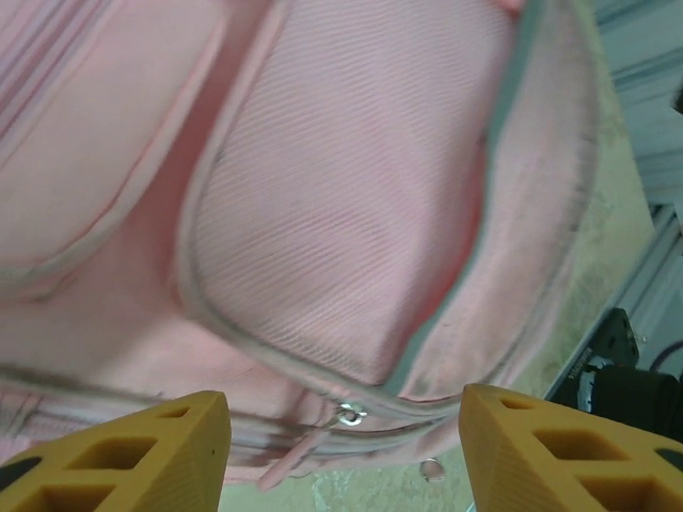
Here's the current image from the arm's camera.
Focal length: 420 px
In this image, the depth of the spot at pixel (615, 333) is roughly 42.2 cm.
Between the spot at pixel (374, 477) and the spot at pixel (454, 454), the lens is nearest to the spot at pixel (374, 477).
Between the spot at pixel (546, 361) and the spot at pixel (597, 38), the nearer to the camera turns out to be the spot at pixel (546, 361).
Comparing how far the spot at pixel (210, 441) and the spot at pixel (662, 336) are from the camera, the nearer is the spot at pixel (210, 441).
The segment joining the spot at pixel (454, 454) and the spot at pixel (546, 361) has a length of 13.3 cm.
